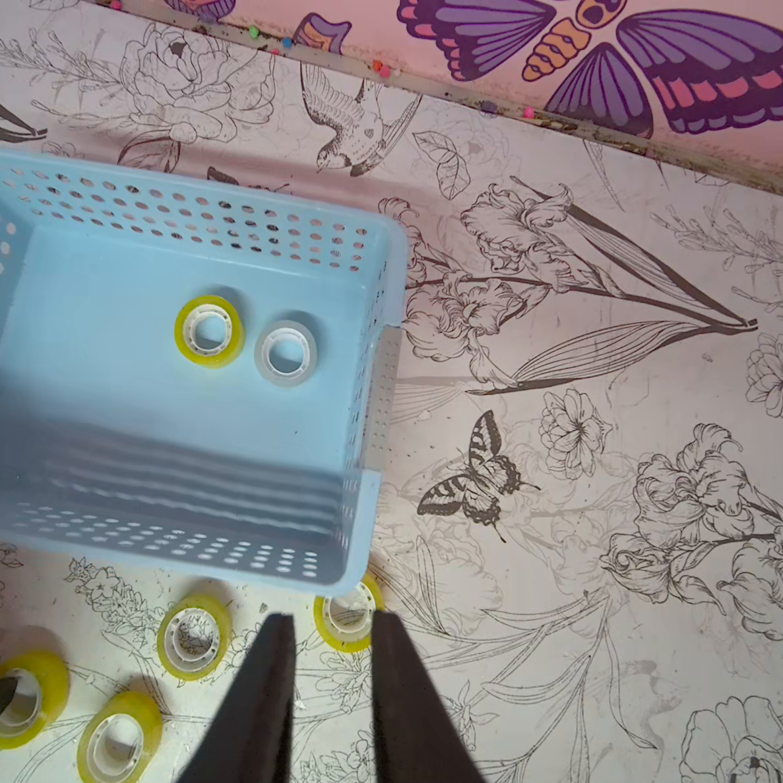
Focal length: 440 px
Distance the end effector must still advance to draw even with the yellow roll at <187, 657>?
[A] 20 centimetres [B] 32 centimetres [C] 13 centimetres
[C]
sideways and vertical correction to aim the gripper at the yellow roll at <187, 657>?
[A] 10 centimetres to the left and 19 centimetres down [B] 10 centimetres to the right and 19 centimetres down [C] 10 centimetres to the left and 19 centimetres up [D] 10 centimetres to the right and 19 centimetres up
[A]
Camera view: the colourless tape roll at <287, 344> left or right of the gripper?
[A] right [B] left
[B]
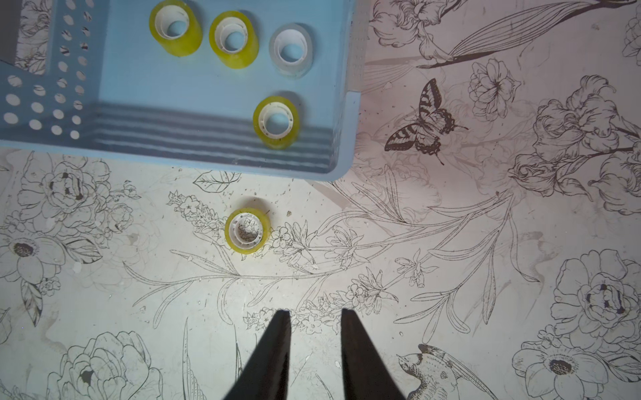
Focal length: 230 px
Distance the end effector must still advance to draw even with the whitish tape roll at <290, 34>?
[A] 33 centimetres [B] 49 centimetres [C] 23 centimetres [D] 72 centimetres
[C]
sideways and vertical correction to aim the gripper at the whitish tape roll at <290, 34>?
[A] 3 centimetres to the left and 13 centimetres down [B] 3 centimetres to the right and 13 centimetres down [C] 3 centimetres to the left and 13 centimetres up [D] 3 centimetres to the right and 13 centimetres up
[C]
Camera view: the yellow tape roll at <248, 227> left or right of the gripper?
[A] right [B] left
[B]
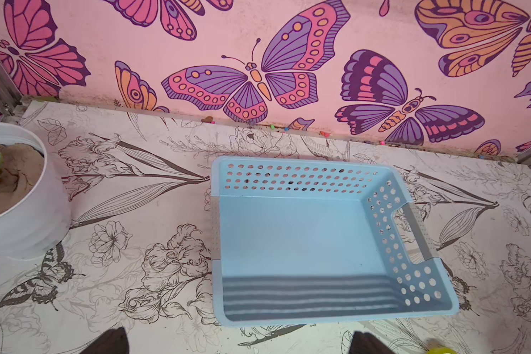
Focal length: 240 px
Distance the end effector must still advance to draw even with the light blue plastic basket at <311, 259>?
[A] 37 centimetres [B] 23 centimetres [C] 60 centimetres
[B]
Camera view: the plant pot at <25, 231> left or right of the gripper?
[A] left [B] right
[A]
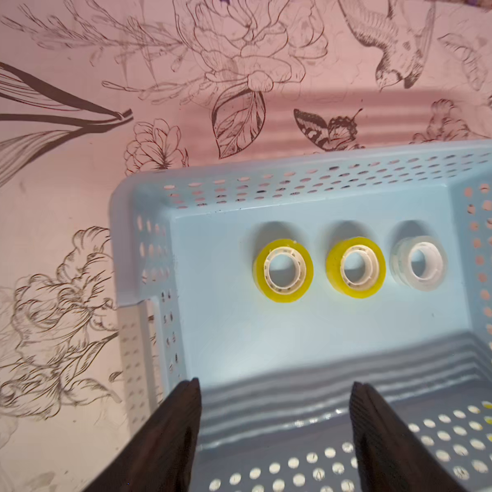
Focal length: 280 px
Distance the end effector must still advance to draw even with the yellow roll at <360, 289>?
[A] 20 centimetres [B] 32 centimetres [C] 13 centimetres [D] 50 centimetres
[C]
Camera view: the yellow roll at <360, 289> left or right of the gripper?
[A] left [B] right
[B]
